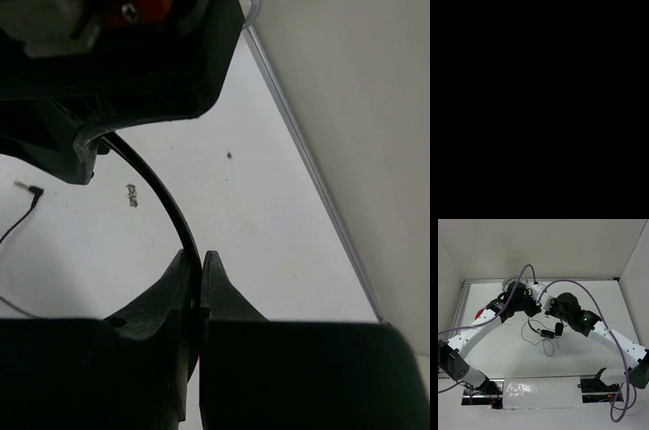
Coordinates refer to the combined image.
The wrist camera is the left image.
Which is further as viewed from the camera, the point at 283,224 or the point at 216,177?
the point at 283,224

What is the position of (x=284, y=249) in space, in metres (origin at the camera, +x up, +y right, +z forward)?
(-0.056, 0.112, 0.572)

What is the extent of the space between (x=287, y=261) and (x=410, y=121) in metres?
0.277

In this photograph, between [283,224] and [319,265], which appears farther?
[319,265]

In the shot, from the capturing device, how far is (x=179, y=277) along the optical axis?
10.9cm

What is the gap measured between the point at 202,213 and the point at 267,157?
16.1 centimetres

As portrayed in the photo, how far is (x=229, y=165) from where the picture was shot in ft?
1.705

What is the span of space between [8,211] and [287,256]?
40.1 centimetres

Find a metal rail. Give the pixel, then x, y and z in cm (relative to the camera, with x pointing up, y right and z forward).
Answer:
(313, 171), at (7.9, 17.7, 63.7)

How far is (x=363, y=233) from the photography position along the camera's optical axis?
0.674 meters

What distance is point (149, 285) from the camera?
428mm

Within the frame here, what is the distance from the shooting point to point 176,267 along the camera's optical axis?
0.119m

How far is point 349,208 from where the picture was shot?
2.190ft

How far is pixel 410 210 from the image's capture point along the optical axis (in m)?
0.580

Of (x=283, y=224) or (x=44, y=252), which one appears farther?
(x=283, y=224)

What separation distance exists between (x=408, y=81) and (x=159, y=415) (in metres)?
0.550

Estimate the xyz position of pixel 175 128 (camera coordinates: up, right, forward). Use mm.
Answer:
(116, -54, 471)

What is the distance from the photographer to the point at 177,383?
6.8 cm
